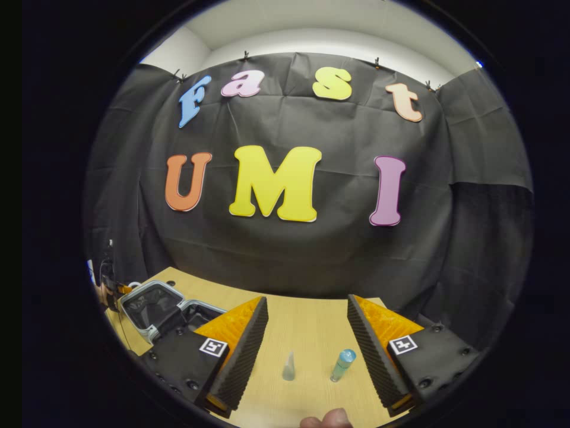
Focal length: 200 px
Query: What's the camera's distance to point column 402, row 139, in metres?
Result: Its depth is about 0.660 m.
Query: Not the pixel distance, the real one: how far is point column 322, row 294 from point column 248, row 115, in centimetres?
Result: roughly 95.3 cm
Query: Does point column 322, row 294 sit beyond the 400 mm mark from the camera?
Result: yes
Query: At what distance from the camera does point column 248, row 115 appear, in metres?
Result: 0.710 m.
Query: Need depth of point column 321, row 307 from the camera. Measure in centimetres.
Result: About 65.6 cm.
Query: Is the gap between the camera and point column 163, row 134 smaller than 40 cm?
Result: no
